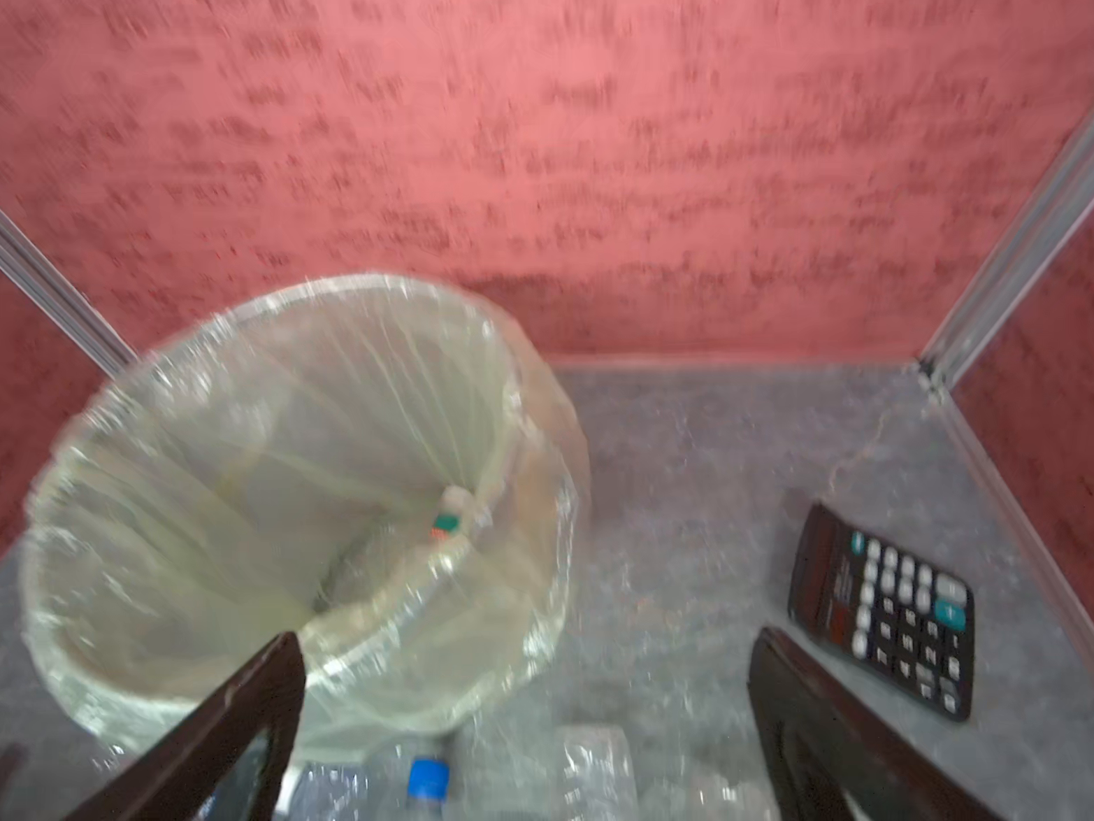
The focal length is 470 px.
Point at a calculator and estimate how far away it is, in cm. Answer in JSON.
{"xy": [875, 601], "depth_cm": 41.1}
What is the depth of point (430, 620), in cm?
20.1
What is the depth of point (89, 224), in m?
0.59
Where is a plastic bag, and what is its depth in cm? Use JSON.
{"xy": [242, 484], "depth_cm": 37.5}
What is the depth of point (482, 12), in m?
0.39
